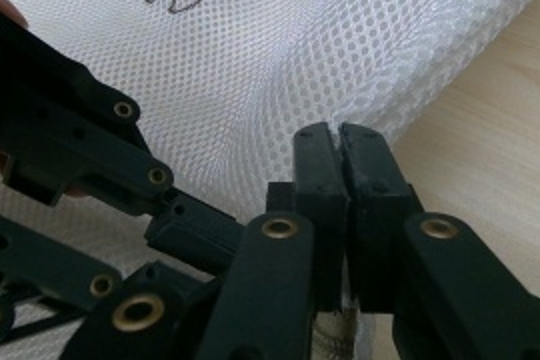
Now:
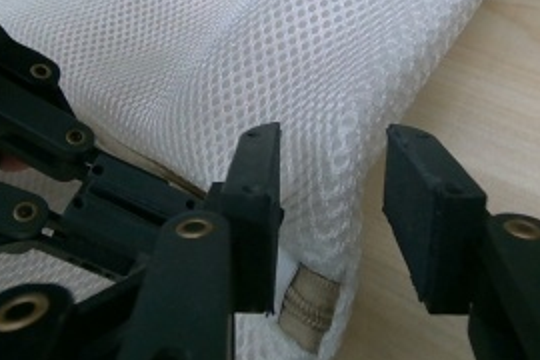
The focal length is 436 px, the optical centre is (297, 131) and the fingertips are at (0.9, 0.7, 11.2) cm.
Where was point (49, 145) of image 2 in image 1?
[131, 184]
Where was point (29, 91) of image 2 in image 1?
[109, 131]
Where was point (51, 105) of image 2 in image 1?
[131, 144]
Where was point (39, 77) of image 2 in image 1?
[122, 115]
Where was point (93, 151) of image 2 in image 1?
[172, 190]
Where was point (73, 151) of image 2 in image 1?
[155, 190]
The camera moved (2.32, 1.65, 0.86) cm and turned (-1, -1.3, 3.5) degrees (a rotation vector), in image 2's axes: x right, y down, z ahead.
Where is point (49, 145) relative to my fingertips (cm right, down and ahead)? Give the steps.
Match in image 1: (131, 184)
Lens distortion: small
Without the rotation = (131, 184) rotated by (1, 1.3, -3.5) degrees = (146, 186)
Shift in x = 146 - 49 = 97 px
Pixels from centre = 146 - 297 = -151 px
Depth = (focal length × move right - pixels from centre × move ahead) / shift = (436 × 2.32 - (-151) × 0.86) / 97 = (1011.52 - (-129.86)) / 97 = 1141.38 / 97 = 11.8 cm
Right of the camera = (x - centre x) × depth / focal length = (49 - 297) × 11.8 / 436 = -6.7 cm
Down from the camera = (y - centre y) × depth / focal length = (145 - 131) × 11.8 / 436 = 0.4 cm
From the fingertips = (right, down, depth) - fingertips = (-6.7, 0.4, 11.8) - (0.9, 0.7, 11.2) = (-7.6, -0.3, 0.6) cm
Would closing now pinch that exact spot? no
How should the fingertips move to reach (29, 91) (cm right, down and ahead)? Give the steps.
Match in image 1: (109, 131)
Lens distortion: small
Without the rotation = (109, 131) rotated by (1, 1.3, -3.5) degrees = (121, 134)
Shift in x = 121 - 29 = 92 px
Pixels from centre = 121 - 297 = -176 px
Depth = (focal length × move right - pixels from centre × move ahead) / shift = (436 × 2.32 - (-176) × 0.86) / 92 = (1011.52 - (-151.36)) / 92 = 1162.88 / 92 = 12.6 cm
Right of the camera = (x - centre x) × depth / focal length = (29 - 297) × 12.6 / 436 = -7.7 cm
Down from the camera = (y - centre y) × depth / focal length = (91 - 131) × 12.6 / 436 = -1.2 cm
From the fingertips = (right, down, depth) - fingertips = (-7.7, -1.2, 12.6) - (0.9, 0.7, 11.2) = (-8.6, -1.9, 1.4) cm
Would closing now pinch that exact spot? no
